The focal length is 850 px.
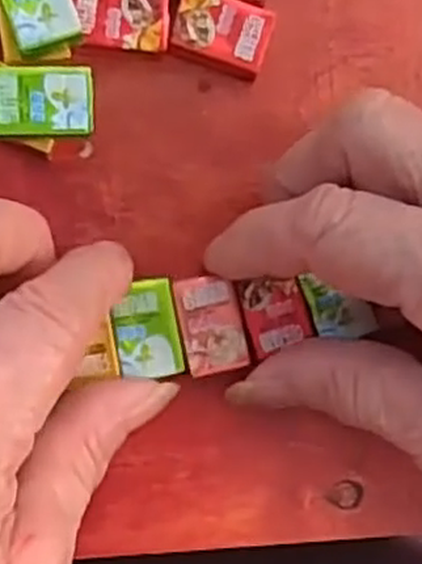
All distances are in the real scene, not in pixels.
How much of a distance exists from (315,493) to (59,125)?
0.389 feet

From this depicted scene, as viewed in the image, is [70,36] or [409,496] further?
[409,496]

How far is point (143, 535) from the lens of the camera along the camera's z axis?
224 mm

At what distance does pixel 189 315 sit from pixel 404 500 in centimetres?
8.1

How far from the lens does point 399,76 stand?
242 millimetres

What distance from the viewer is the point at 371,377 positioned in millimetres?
204

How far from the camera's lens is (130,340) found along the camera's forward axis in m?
0.218

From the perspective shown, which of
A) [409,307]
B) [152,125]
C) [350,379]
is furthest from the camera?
[152,125]

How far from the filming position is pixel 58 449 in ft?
0.644

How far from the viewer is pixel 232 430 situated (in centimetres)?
22.9

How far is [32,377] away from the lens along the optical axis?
17.1 cm

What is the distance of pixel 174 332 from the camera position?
0.722ft

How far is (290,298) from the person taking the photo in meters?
0.226

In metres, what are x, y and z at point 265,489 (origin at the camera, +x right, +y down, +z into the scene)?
(0.015, 0.057, 0.230)

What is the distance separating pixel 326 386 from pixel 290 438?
0.094 ft

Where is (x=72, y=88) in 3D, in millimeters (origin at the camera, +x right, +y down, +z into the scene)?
(-34, -47, 212)

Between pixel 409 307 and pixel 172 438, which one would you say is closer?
pixel 409 307

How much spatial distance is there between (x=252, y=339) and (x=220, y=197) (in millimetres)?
40

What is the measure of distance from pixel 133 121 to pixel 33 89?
0.030 m

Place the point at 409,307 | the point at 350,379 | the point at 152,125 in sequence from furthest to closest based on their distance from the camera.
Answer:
the point at 152,125 > the point at 350,379 > the point at 409,307

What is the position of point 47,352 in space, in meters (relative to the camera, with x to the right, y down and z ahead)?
(-0.034, 0.015, 0.175)

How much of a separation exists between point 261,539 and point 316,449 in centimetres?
2.9
